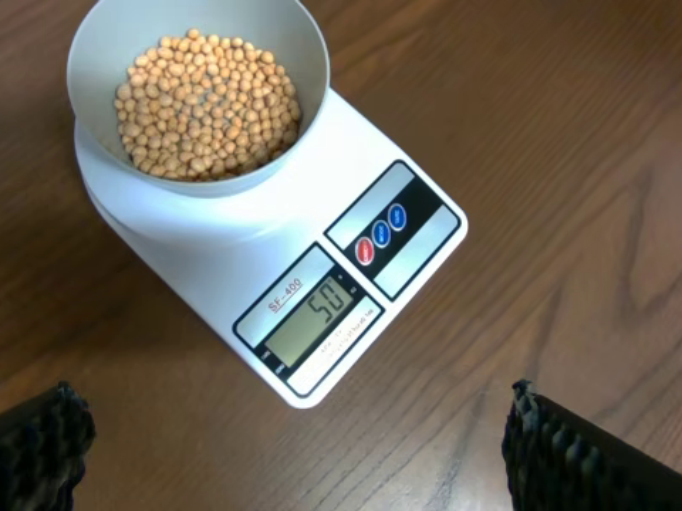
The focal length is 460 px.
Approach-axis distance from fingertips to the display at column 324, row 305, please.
14.6 cm.

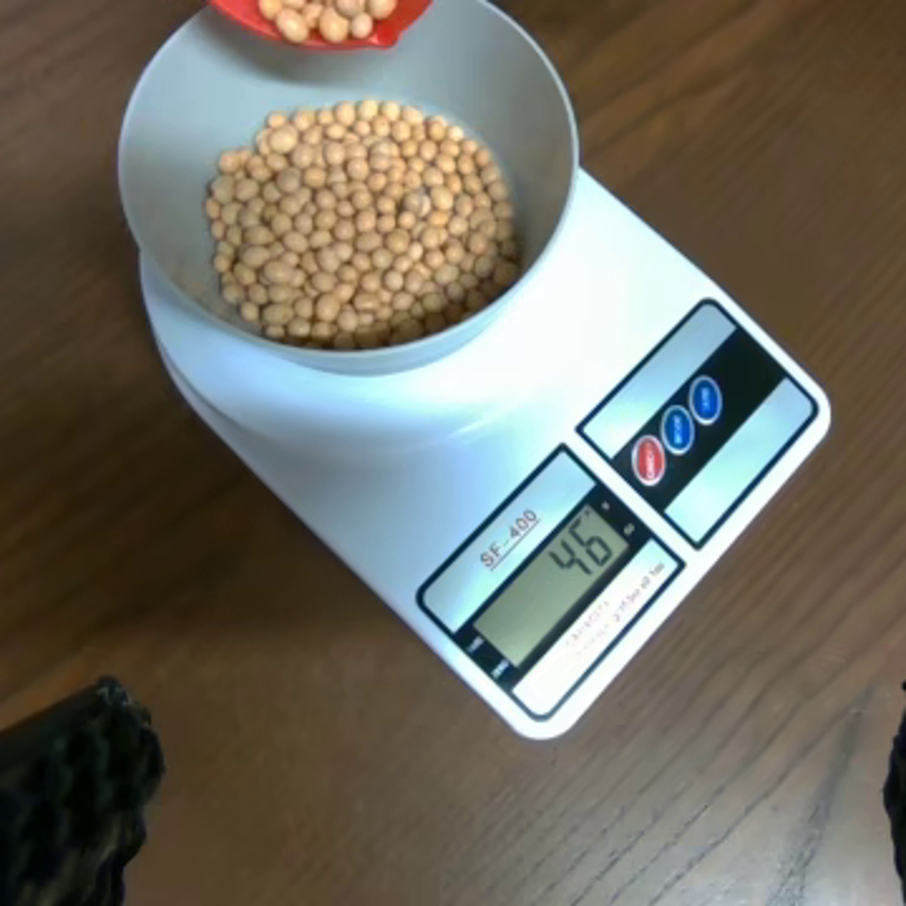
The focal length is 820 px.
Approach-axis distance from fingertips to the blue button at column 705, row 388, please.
18.4 cm.

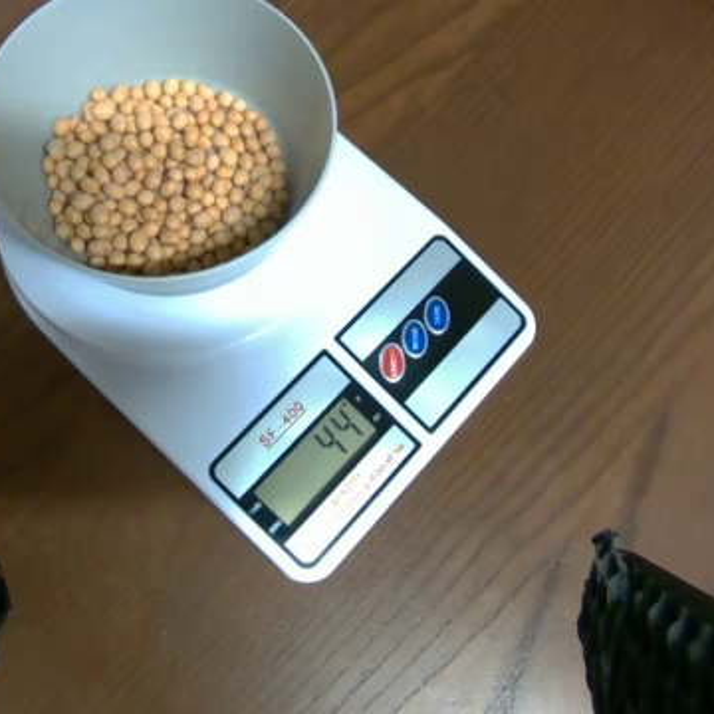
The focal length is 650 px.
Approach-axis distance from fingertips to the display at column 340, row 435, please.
14.6 cm.

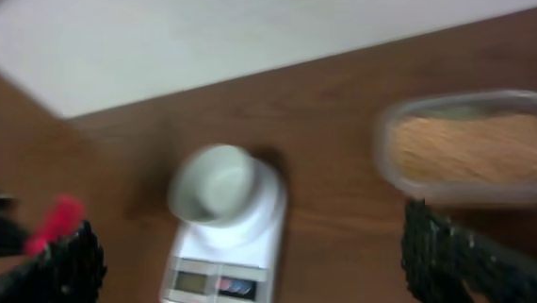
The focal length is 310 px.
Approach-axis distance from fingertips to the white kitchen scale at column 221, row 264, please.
22.2 cm.

